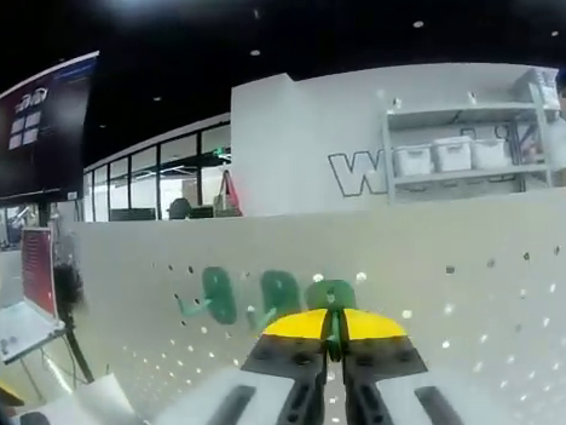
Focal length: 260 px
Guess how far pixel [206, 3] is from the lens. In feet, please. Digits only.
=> 5.0
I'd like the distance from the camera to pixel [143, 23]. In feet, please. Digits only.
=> 5.3
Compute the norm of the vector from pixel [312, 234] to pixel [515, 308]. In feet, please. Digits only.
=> 0.5
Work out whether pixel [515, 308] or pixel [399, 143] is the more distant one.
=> pixel [399, 143]
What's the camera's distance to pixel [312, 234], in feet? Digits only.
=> 0.5
